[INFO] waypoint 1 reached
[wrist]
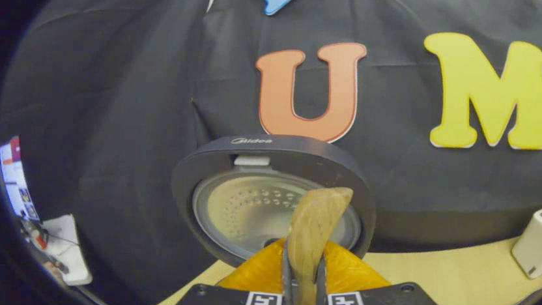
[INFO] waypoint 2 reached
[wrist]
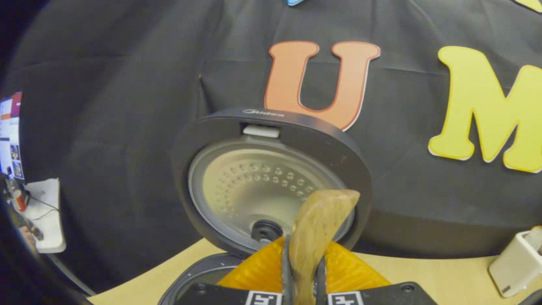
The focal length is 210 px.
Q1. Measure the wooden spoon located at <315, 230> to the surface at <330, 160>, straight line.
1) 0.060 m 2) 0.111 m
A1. 1

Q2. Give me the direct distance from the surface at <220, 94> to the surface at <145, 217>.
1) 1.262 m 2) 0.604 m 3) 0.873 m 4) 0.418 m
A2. 2

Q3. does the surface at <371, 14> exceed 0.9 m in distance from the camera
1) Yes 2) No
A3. 2

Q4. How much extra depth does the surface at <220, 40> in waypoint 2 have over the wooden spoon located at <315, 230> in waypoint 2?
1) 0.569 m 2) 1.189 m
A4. 1

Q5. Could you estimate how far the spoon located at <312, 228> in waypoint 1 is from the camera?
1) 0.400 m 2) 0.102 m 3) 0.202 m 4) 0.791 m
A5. 2

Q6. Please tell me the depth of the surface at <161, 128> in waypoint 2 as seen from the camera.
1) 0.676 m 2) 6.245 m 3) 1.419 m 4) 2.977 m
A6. 1

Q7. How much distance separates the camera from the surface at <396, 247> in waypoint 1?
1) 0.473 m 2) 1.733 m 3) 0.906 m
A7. 1

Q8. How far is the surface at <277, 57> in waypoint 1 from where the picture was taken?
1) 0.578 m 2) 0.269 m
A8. 1

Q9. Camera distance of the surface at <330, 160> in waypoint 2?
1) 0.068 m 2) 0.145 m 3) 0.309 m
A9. 2

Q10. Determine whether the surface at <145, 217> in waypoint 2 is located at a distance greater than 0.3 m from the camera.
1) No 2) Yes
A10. 2

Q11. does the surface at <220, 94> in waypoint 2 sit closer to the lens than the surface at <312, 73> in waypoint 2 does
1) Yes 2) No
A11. 2

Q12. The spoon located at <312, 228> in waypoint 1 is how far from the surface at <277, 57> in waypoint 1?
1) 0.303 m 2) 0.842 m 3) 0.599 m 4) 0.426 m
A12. 3

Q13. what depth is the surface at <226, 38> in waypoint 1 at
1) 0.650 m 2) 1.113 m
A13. 1

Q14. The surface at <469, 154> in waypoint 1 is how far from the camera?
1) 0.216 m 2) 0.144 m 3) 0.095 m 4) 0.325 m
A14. 4

